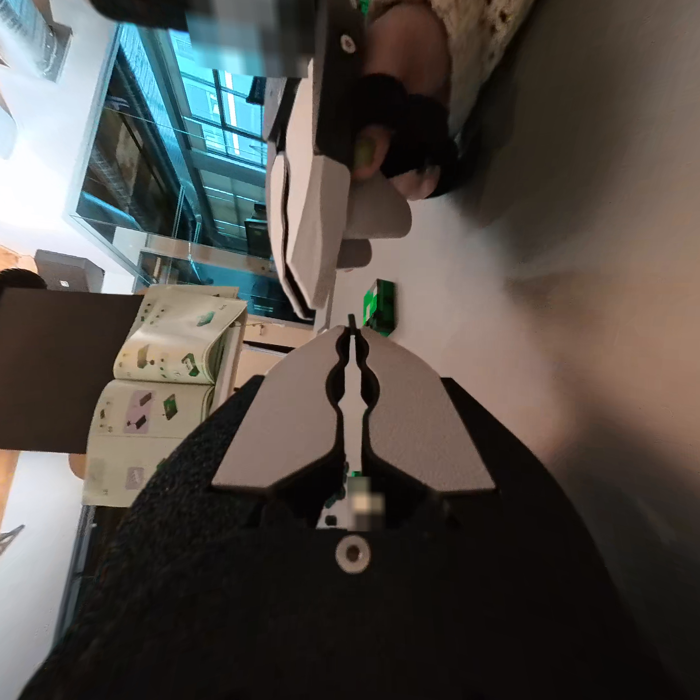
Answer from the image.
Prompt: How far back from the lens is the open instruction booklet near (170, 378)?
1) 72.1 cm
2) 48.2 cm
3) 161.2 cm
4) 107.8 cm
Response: 2

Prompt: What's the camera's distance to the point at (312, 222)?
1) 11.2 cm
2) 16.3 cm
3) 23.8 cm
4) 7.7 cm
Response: 1

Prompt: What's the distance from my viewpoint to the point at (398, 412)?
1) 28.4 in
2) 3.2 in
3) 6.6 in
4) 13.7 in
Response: 2

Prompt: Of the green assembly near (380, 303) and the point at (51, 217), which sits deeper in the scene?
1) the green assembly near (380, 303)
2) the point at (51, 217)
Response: 2

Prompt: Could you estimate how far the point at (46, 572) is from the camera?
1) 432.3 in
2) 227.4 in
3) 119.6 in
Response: 3

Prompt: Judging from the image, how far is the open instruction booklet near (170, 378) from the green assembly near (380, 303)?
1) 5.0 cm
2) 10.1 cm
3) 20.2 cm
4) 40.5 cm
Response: 4

